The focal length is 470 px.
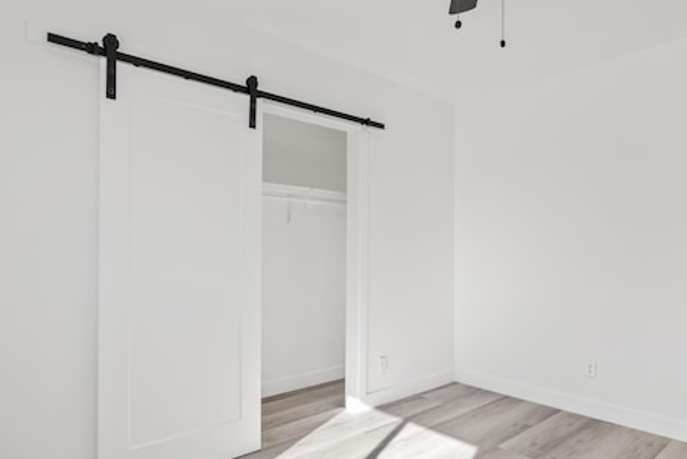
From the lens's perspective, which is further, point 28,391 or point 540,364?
point 540,364

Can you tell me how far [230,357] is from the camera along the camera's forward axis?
2.78 m

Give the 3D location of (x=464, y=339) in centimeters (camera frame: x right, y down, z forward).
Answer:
(112, 101, 418)

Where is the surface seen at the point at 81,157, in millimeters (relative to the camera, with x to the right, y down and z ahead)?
(-1244, -343, 2355)

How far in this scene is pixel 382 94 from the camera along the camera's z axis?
3.73m

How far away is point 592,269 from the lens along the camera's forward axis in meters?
3.30

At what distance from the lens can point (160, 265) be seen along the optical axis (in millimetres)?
2543

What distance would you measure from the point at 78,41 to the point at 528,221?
10.5ft

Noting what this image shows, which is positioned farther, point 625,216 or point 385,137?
point 385,137

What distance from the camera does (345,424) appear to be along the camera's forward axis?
324 centimetres

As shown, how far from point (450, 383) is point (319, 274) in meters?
1.55

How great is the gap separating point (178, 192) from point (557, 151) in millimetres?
2765

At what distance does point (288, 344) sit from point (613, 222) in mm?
2752

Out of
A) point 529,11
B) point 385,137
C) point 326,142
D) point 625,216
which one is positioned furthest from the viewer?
point 326,142

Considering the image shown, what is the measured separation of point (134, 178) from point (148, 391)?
1.10 m

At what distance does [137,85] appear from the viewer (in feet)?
8.20

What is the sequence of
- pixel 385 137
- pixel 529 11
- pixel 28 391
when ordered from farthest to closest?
pixel 385 137 → pixel 529 11 → pixel 28 391

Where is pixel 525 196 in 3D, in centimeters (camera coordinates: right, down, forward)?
(151, -27, 375)

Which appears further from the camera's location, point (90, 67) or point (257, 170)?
point (257, 170)

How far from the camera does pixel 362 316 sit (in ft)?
11.7

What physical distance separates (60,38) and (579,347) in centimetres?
370

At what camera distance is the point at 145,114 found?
8.28 feet

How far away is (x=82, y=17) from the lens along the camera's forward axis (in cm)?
239
